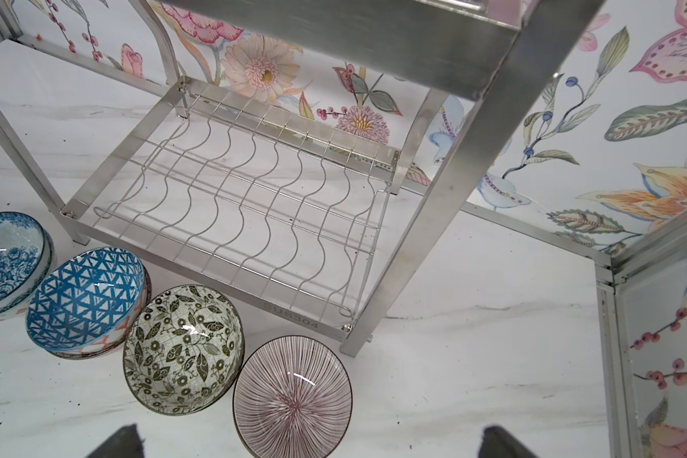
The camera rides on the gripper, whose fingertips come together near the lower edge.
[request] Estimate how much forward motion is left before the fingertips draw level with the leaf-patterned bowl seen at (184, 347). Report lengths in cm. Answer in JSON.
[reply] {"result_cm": 23.6}
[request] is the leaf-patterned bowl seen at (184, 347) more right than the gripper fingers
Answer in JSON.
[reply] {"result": false}
